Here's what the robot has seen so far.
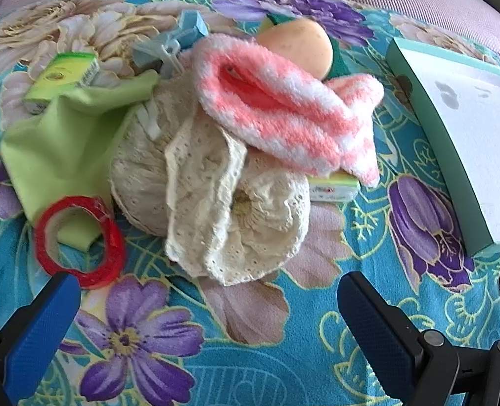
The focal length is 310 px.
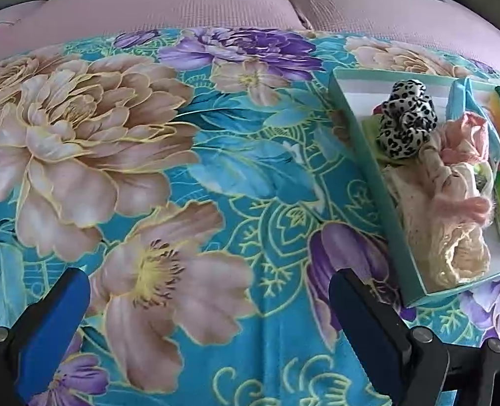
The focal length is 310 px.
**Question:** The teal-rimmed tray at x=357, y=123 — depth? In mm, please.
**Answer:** 236 mm.

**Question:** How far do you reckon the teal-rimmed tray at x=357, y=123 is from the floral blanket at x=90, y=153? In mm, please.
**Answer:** 235 mm.

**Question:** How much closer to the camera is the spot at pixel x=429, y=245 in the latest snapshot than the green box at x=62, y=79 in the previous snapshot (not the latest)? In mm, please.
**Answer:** 31 mm.

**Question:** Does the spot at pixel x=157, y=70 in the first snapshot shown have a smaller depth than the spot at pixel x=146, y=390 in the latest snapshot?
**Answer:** No.

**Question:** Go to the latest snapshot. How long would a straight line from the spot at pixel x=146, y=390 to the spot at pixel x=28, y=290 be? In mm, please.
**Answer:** 113 mm.

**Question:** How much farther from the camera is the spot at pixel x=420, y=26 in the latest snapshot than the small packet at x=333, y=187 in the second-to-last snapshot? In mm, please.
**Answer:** 287 mm.

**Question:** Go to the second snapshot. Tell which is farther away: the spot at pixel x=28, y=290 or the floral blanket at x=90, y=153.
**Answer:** The floral blanket at x=90, y=153.

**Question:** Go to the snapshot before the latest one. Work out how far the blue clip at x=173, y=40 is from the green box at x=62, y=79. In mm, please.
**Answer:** 108 mm.

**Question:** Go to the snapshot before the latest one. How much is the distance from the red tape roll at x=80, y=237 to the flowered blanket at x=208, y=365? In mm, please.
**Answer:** 106 mm.

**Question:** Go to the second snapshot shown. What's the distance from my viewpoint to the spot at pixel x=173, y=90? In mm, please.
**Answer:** 298 mm.

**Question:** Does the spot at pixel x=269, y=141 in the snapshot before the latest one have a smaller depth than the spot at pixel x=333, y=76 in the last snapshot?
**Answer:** Yes.

